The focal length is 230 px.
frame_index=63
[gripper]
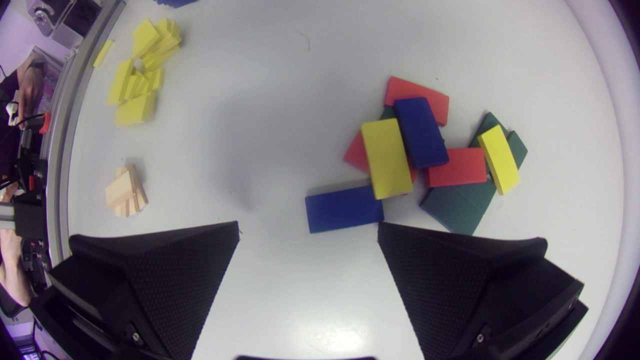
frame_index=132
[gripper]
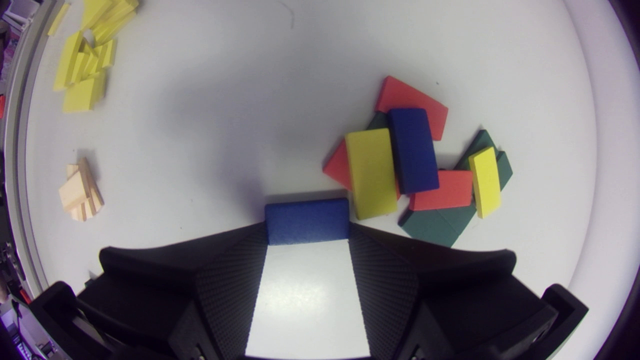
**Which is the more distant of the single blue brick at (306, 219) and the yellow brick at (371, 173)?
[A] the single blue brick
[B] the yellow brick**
A

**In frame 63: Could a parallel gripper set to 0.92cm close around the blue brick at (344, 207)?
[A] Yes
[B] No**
B

